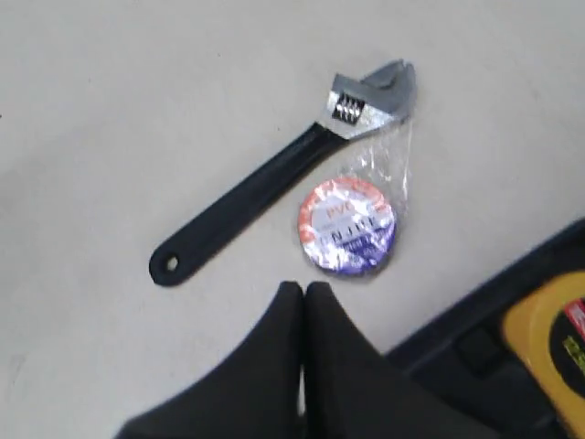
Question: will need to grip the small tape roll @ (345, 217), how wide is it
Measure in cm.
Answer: 4.8 cm

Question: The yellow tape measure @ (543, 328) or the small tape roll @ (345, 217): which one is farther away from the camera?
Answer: The small tape roll

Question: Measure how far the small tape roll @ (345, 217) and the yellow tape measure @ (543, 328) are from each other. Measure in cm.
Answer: 9.7 cm

